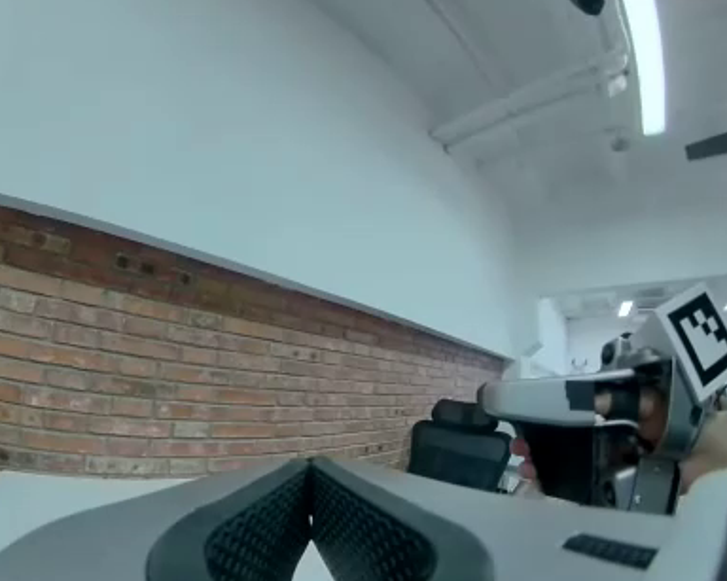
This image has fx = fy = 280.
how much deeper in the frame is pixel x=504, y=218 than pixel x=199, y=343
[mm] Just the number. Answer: 2230
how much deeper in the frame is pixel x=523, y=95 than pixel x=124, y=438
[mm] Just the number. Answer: 1091
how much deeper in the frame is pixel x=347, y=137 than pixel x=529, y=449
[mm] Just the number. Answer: 1041
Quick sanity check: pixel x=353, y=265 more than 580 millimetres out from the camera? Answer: Yes.
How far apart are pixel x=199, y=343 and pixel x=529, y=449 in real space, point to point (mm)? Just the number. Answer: 857
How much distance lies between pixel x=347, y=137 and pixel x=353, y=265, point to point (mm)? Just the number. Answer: 596
